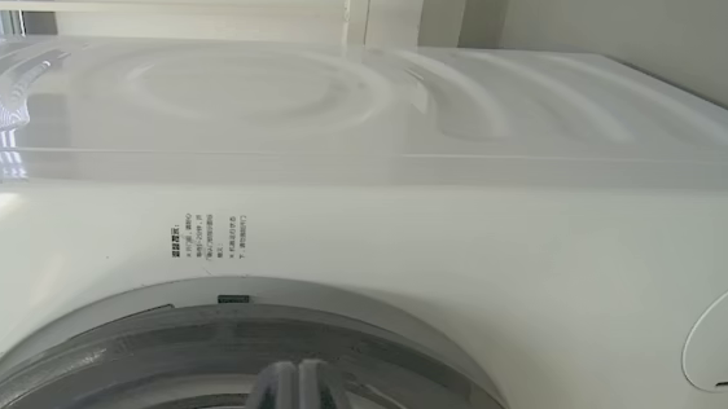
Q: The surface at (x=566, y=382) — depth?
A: About 17.3 inches.
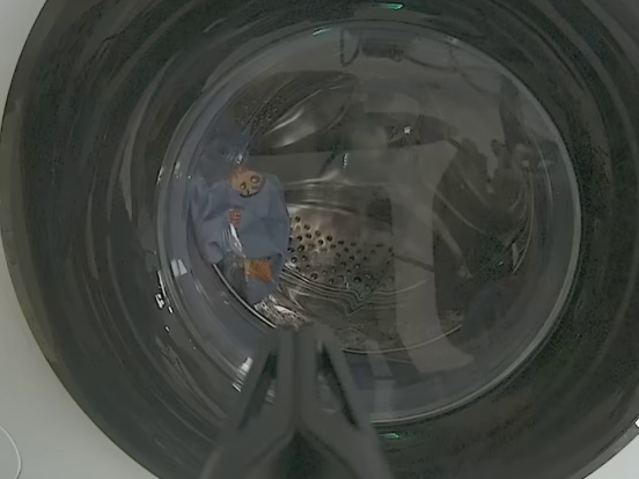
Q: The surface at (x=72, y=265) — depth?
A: About 14.3 inches.
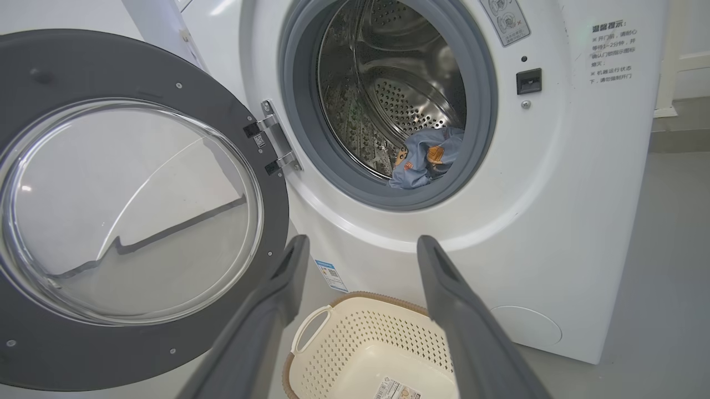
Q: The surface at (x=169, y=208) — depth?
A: About 14.8 inches.
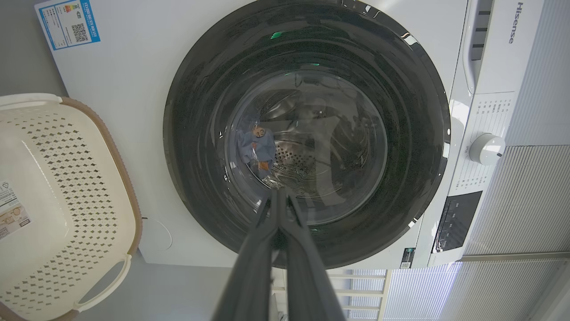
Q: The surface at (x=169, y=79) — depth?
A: About 13.7 inches.
